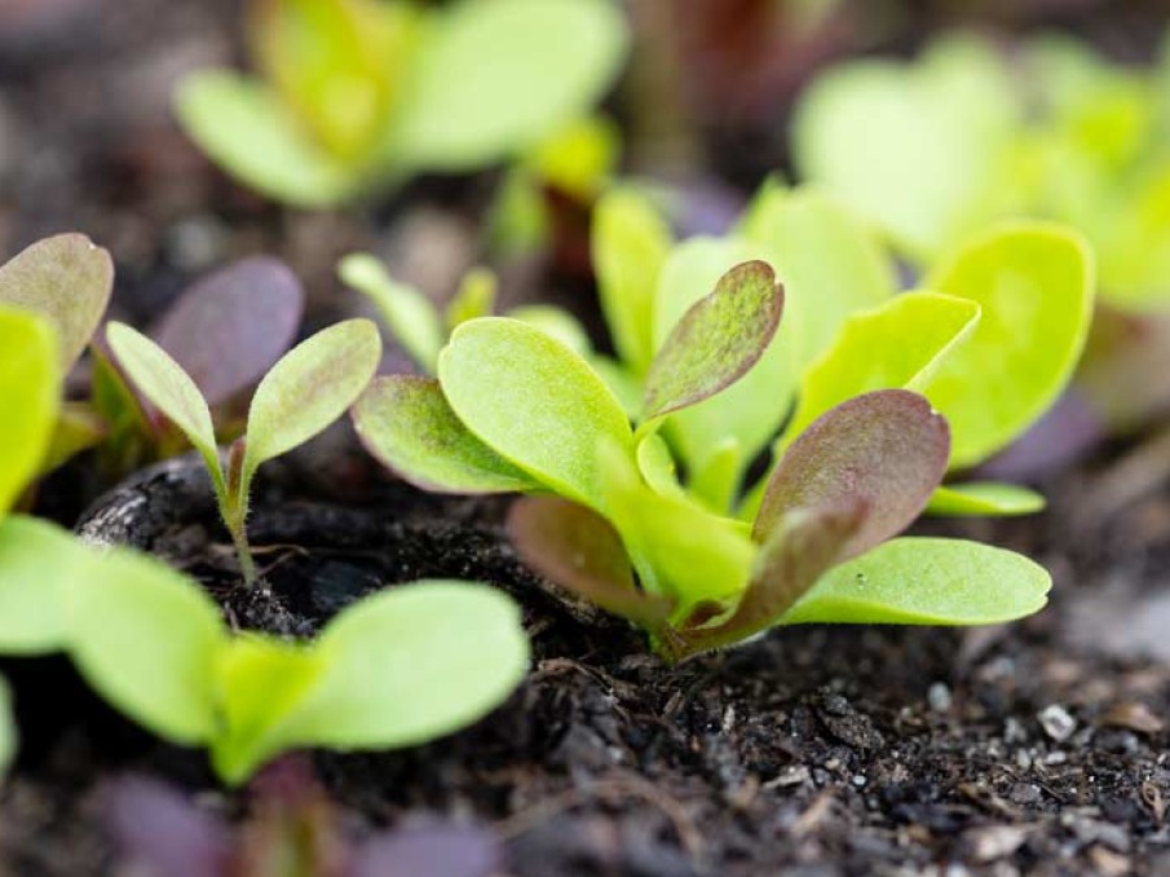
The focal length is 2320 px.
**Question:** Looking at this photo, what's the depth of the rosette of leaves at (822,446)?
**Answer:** 15.9 cm

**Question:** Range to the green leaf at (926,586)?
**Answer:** 16.2 cm

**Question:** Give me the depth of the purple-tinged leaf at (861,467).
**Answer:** 15.8 cm

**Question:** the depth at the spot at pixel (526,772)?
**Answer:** 15.5 cm

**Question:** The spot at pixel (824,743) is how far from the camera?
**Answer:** 17.0 cm

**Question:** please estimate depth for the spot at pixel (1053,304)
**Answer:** 17.8 cm

